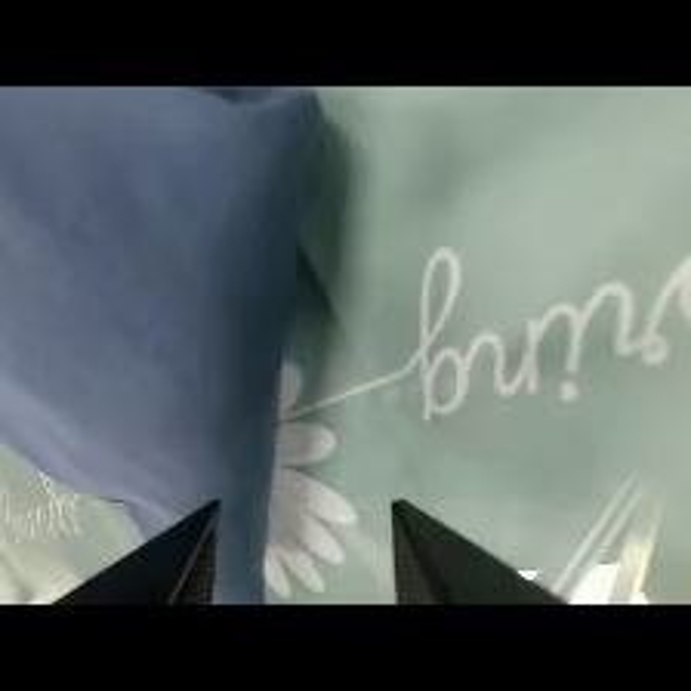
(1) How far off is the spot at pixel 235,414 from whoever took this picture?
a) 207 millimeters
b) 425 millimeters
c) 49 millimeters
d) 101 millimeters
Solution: a
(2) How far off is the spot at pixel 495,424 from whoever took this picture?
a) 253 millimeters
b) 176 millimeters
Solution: b
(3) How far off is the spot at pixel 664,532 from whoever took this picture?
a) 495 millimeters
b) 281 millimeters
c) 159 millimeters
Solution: c
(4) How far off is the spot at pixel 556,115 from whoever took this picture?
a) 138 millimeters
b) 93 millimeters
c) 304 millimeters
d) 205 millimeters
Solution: a
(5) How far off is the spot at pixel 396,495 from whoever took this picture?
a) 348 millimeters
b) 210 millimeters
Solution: b
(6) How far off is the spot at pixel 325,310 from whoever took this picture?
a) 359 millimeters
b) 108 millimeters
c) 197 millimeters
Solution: c
